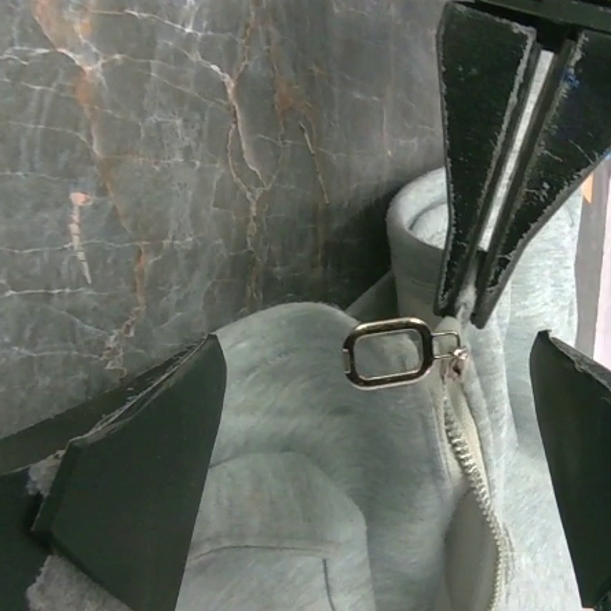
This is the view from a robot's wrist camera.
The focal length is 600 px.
Can you tell how far the metal slider at (x=417, y=322) is from the camera in metres? 0.157 m
The metal slider at (x=417, y=322): how wide in metres? 0.017 m
In three-dimensional space, how far apart are the pale zipper teeth at (x=461, y=449) and the metal slider at (x=417, y=322) in metres? 0.044 m
